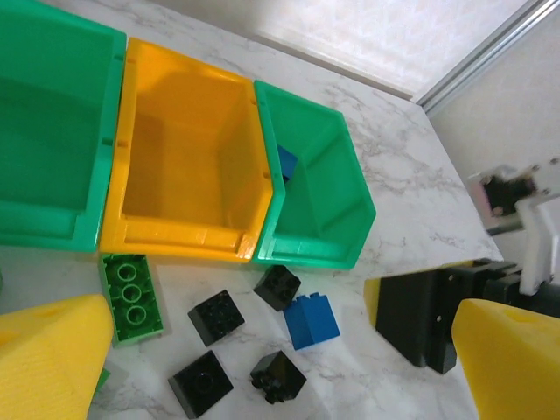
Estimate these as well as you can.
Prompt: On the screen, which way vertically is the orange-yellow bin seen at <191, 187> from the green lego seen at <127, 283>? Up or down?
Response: Up.

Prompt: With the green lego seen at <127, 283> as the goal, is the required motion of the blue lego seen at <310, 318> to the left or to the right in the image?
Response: Left.

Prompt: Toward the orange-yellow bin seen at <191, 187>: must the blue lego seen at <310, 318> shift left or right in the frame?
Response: Left.

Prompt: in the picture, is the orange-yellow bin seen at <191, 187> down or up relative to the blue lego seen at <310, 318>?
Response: Up.

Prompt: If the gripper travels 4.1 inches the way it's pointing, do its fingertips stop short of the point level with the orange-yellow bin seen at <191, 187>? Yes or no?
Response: Yes.

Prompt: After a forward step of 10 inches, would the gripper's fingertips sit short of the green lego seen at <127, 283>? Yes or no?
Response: No.

